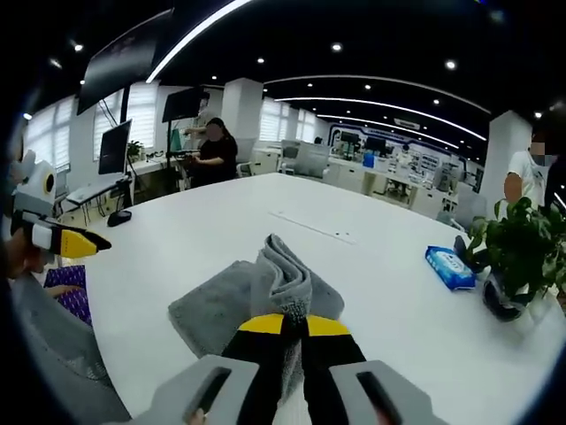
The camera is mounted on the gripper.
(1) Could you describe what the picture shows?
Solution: The picture shows a wide-angle view of a bright office with a dark ceiling, where a gripper reaches towards a grey cloth on a large white table, with a potted plant and a blue packet to the right and people in the background.
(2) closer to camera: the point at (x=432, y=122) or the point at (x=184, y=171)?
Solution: the point at (x=184, y=171)
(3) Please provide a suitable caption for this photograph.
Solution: A gripper with yellow-banded jaws holds a grey cloth over a white table in an office.
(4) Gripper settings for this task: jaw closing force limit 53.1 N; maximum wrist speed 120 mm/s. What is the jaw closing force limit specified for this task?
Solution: The jaw closing force limit is 53.1 N.
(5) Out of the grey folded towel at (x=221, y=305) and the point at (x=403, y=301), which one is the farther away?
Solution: the point at (x=403, y=301)
